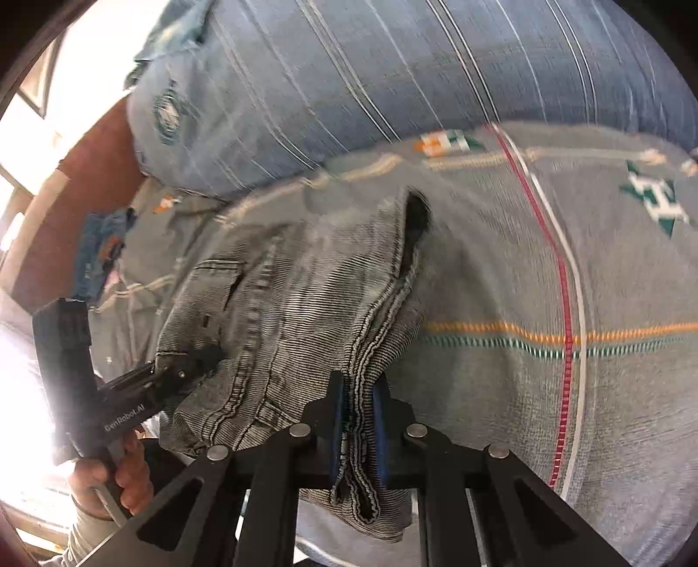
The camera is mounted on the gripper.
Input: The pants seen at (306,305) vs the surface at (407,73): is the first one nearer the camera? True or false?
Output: true
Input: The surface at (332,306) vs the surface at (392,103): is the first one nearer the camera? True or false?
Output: true
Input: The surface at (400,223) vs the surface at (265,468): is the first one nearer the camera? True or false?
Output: false
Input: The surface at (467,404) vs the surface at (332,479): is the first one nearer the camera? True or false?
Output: false
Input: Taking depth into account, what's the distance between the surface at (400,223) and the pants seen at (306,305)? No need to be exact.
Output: 7 cm
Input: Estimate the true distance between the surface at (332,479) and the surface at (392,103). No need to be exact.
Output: 38 cm
